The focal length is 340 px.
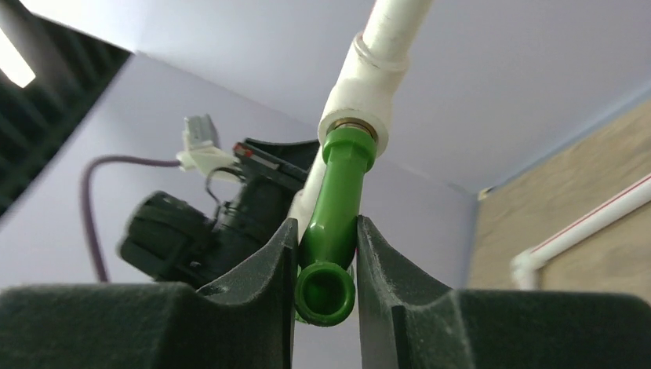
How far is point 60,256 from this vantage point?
0.612 m

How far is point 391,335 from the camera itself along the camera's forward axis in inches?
2.15

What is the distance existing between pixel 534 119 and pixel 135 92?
0.834 meters

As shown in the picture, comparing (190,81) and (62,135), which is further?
(62,135)

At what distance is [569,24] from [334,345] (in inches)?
25.41

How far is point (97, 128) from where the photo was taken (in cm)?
72.8

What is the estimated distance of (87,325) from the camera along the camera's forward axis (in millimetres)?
32

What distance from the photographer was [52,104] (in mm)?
2080

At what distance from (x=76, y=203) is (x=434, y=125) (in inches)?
28.56

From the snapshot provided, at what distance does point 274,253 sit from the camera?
0.331 ft

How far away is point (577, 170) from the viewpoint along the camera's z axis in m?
0.537

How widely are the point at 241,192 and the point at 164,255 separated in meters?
0.086

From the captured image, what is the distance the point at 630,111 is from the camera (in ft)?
1.586

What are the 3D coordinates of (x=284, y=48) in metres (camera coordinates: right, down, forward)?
(-0.080, -0.266, 0.670)

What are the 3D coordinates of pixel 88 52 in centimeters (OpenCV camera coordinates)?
(-151.2, -84.1, 219.0)

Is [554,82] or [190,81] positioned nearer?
[554,82]

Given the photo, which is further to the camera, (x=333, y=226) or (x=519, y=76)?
(x=519, y=76)

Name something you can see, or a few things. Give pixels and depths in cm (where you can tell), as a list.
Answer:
- green water faucet (335,221)
- T-fitting (368,91): 16.9 cm
